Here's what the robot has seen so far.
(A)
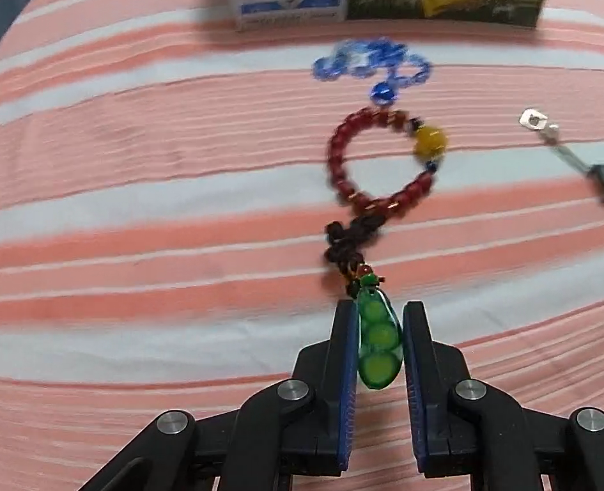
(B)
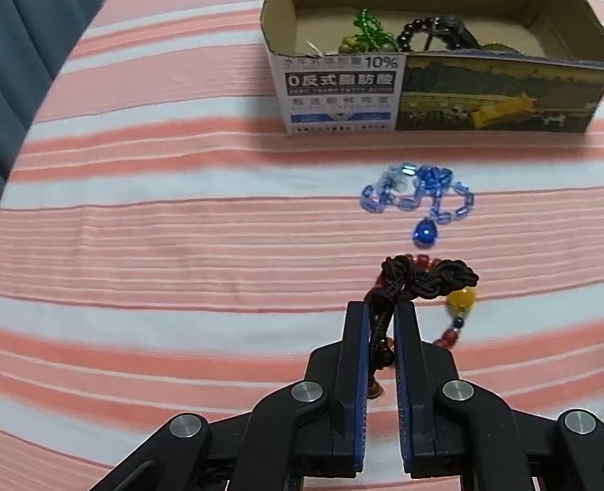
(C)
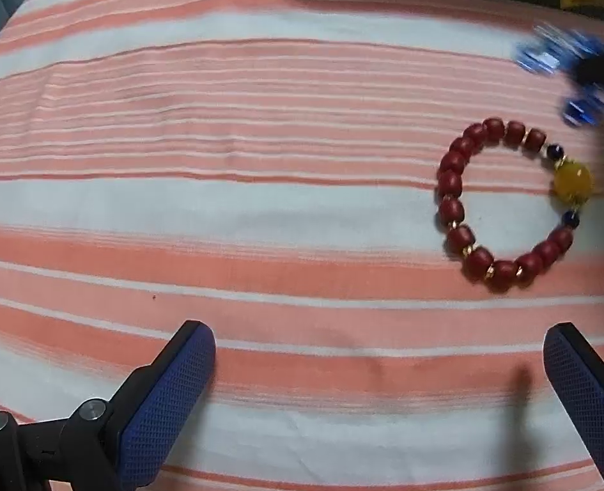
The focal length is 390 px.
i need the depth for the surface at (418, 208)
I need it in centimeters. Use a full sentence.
The distance from the camera to the surface at (418, 208) is 14.1 cm.
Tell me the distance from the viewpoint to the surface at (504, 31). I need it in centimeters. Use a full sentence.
Looking through the camera, the surface at (504, 31) is about 17.6 cm away.
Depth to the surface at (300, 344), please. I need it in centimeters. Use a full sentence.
The z-distance from the camera to the surface at (300, 344) is 12.6 cm.
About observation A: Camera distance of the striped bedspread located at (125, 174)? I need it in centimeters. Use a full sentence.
The striped bedspread located at (125, 174) is at a depth of 21.0 cm.
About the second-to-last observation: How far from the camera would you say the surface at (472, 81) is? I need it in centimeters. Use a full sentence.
From the look of it, the surface at (472, 81) is 24.4 cm from the camera.
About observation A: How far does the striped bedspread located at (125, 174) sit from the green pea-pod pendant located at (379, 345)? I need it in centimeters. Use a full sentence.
A straight line from the green pea-pod pendant located at (379, 345) to the striped bedspread located at (125, 174) would be 17.3 cm long.
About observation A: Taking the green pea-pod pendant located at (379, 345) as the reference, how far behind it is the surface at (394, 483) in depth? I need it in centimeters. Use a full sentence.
The front-to-back separation from the green pea-pod pendant located at (379, 345) back to the surface at (394, 483) is 2.0 cm.
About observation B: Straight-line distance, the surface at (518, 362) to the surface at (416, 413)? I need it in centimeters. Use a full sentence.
distance from the surface at (518, 362) to the surface at (416, 413) is roughly 17.7 cm
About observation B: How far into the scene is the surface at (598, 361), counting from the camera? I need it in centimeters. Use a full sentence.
The range from the camera to the surface at (598, 361) is 19.9 cm.
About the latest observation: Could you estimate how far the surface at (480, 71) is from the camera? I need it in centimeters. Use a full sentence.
Looking through the camera, the surface at (480, 71) is about 16.5 cm away.
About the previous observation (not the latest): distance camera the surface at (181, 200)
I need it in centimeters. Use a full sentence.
The surface at (181, 200) sits 28.6 cm from the camera.
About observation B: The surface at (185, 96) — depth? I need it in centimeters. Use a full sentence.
The camera sees the surface at (185, 96) at a depth of 34.0 cm.
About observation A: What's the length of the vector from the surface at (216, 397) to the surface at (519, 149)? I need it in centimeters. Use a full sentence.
The segment joining the surface at (216, 397) and the surface at (519, 149) has a length of 21.6 cm.
